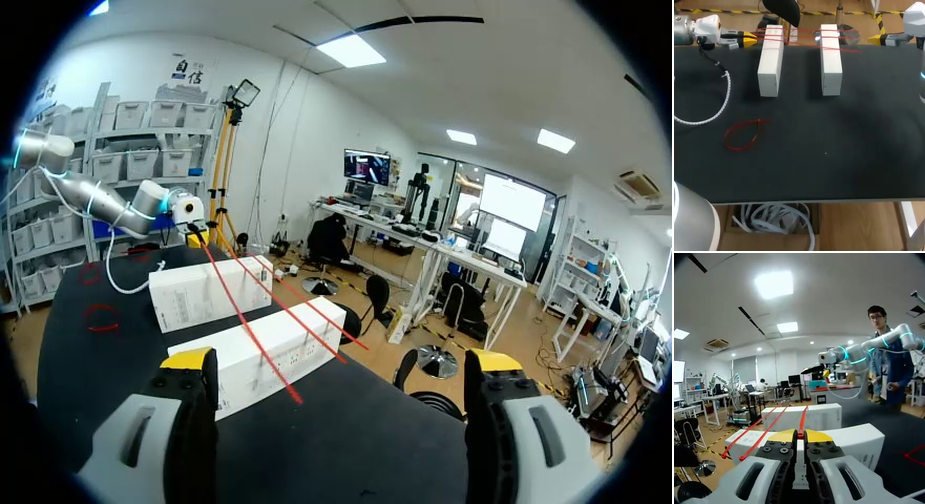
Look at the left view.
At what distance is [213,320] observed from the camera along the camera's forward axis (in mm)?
409

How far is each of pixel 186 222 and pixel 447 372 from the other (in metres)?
1.75

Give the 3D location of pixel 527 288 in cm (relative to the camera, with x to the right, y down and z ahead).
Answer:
(398.4, 69.3, 345.7)

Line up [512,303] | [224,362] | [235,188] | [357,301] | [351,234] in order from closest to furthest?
1. [224,362]
2. [512,303]
3. [357,301]
4. [235,188]
5. [351,234]

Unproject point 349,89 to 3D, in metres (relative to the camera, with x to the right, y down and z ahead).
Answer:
(0.126, -2.762, 2.897)

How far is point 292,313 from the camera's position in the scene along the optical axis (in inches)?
12.91

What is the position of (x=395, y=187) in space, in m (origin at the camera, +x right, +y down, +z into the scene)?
(1.324, -1.711, 5.160)

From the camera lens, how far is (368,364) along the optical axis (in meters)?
1.36

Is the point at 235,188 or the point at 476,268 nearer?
the point at 476,268

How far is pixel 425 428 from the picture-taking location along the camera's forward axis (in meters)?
0.26

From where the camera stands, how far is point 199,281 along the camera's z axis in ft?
1.18

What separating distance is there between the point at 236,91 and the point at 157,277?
170.6cm

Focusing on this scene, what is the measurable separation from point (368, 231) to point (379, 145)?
1838 millimetres

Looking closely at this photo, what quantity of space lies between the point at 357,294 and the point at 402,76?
2.79 meters

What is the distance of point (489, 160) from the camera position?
4297 mm

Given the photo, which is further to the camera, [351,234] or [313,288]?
[351,234]

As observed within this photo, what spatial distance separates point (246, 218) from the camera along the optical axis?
2572mm

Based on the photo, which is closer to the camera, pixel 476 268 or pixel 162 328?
pixel 162 328

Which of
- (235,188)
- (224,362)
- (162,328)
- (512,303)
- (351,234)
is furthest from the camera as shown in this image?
(351,234)

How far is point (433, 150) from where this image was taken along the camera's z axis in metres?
5.13

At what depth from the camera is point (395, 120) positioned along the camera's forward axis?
13.377 ft

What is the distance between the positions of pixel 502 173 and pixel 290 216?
5171mm

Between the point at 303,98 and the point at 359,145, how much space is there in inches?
59.23
